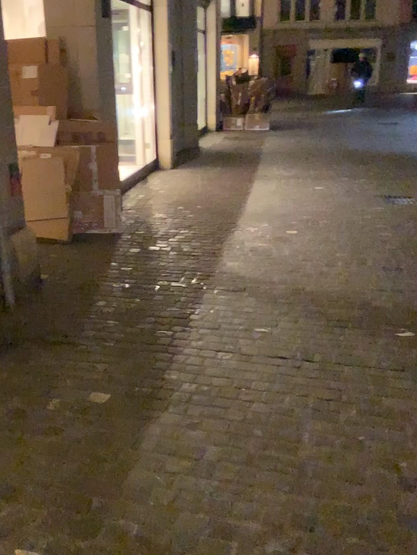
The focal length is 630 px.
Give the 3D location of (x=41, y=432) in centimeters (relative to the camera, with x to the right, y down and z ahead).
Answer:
(-68, 64, 255)

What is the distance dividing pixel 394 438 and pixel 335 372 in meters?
0.60

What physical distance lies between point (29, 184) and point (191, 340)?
177cm

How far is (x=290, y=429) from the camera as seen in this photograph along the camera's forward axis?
261cm

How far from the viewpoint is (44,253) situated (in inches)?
188

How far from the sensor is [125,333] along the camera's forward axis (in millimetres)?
3540

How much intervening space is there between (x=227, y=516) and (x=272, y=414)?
702mm

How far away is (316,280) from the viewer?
4.53 meters

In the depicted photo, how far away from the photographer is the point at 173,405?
2781 mm

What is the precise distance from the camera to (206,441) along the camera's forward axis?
99.0 inches

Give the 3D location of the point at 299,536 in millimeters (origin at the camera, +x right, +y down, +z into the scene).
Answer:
(288, 826, 1989)

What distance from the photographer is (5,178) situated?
13.0 ft

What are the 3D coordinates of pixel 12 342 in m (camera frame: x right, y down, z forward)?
(-1.07, 0.36, 3.40)

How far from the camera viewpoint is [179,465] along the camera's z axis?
2354mm

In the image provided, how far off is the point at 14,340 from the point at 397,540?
226cm

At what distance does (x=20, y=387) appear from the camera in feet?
9.56
